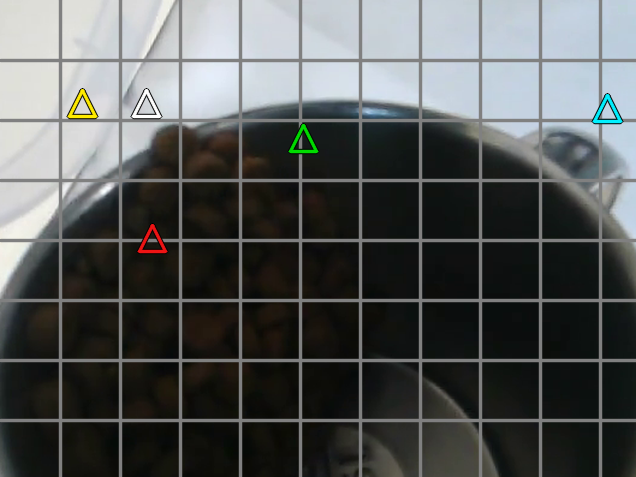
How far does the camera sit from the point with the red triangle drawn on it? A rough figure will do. 10cm
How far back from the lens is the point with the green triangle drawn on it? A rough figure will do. 10cm
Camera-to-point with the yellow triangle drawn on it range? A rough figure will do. 13cm
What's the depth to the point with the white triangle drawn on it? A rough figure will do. 43cm
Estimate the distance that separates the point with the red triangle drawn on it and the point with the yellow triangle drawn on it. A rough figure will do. 5cm
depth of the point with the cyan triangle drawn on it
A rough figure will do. 36cm
